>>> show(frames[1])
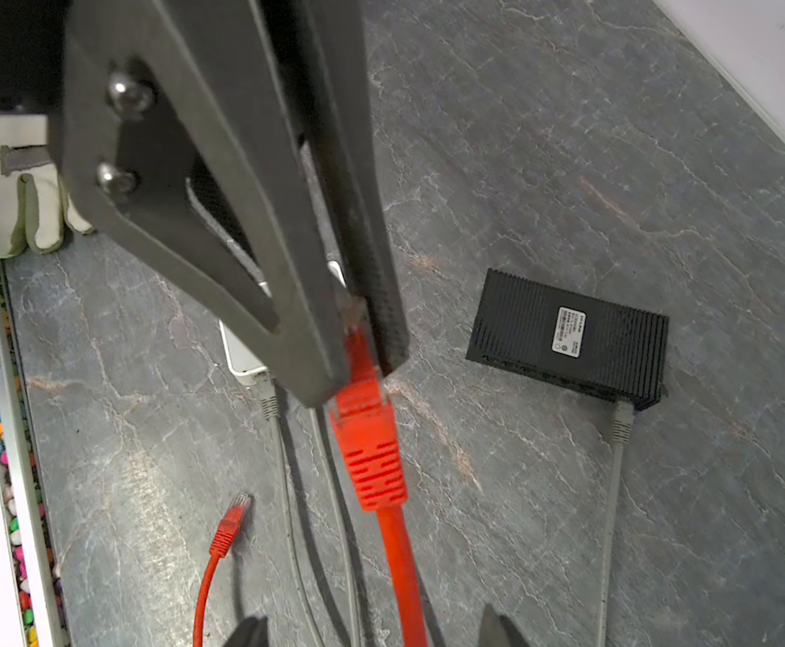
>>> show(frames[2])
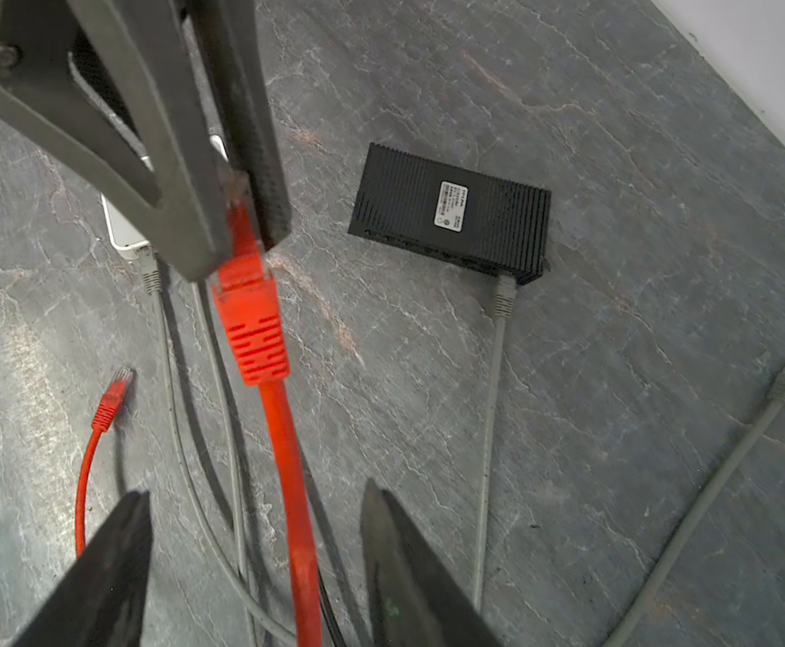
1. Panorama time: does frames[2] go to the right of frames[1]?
Yes.
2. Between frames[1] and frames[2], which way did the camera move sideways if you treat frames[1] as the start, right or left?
Right.
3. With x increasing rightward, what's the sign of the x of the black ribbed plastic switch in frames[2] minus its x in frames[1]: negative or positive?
Negative.
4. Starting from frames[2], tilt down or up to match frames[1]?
Up.
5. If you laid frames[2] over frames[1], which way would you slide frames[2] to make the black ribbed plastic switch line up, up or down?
Down.
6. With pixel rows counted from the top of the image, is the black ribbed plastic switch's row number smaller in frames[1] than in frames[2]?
No.
